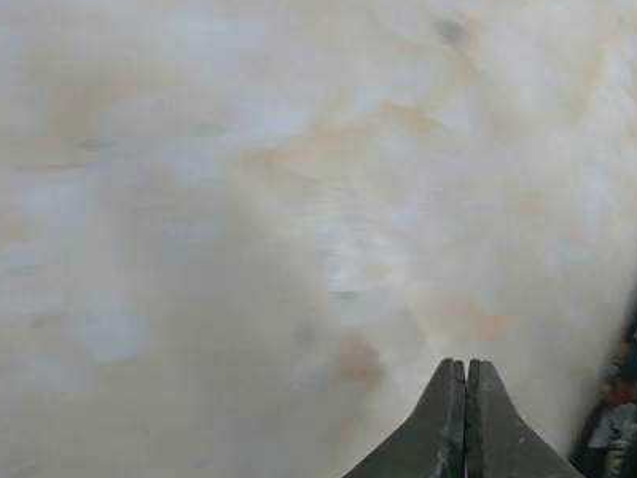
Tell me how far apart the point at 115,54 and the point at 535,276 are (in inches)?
4.48

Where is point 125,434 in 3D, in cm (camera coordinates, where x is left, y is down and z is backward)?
(3.8, 4.0, -14.8)

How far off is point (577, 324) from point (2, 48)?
0.15 metres

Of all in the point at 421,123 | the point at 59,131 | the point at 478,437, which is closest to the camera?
the point at 478,437

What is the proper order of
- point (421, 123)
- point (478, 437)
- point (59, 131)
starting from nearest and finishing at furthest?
1. point (478, 437)
2. point (59, 131)
3. point (421, 123)

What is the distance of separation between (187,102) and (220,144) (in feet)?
0.04

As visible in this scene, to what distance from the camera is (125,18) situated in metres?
0.15

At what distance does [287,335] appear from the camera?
0.16 metres

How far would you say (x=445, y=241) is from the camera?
0.17 meters

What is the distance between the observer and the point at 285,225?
16.2 cm

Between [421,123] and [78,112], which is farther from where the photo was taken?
[421,123]

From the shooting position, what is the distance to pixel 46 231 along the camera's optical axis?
0.481 ft

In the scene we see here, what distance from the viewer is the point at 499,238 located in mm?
180

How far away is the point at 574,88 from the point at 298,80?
3.20 inches

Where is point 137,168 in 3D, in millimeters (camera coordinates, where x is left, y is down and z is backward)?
(36, -14, -153)

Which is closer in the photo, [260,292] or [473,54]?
[260,292]

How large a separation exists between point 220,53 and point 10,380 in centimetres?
7.8

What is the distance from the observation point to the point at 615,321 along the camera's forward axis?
192 millimetres

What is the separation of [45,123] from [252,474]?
8.3cm

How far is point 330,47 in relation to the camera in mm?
167

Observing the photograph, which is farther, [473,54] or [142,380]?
[473,54]

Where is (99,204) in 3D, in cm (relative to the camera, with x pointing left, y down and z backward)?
(4.2, -0.6, -15.0)

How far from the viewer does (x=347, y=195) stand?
167mm
